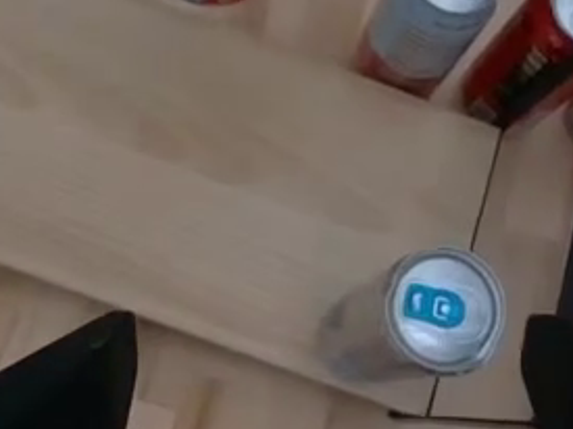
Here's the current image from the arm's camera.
- Which of these two is further from the camera: point [432, 352], point [59, 67]?
- Point [59, 67].
- What is the depth value of point [288, 234]?
- About 414 mm.
- Next: point [292, 36] or point [246, 94], which is closer to the camera?
- Point [246, 94].
- Give me the depth of point [446, 19].
- About 393 mm.
- Can you measure point [246, 94] to point [59, 67]?
- About 120 mm.
- What's the camera depth reading for point [278, 232]?
- About 414 mm.
- In three-dimensional space, how far apart are point [278, 232] and point [446, 19]?
- About 159 mm.
